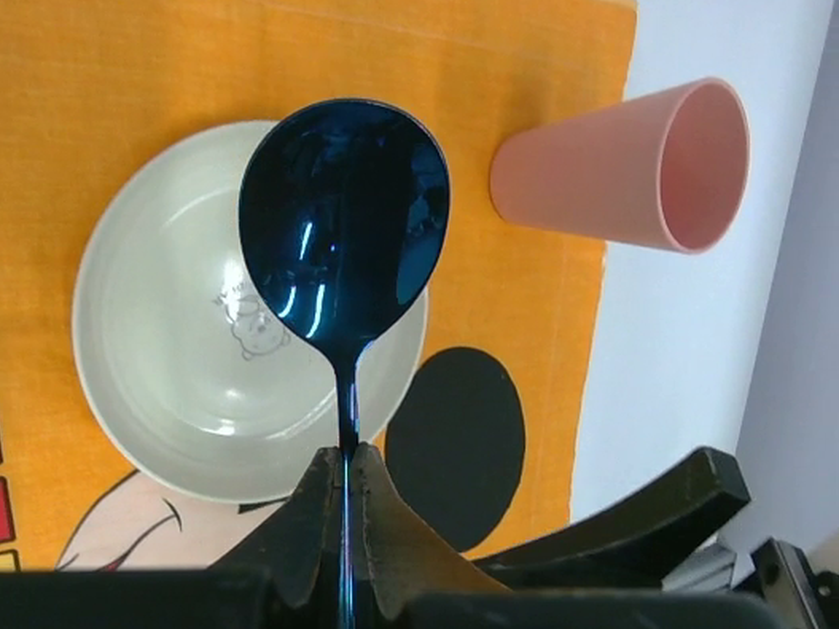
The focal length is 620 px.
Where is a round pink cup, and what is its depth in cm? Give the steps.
Location: (647, 171)
Opposite edges: (604, 109), (644, 244)
Span in pixels = √((644 - 604)² + (244 - 109)²) = 141 px
Real span ≈ 7.6 cm
Depth = focal length · real span / span in pixels = 620 · 7.6 / 141 = 33.4 cm
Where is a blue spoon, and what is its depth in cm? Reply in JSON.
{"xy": [343, 198], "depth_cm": 12.9}
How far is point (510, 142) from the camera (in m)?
0.398
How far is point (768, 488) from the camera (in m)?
0.713
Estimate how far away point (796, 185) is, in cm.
63.9
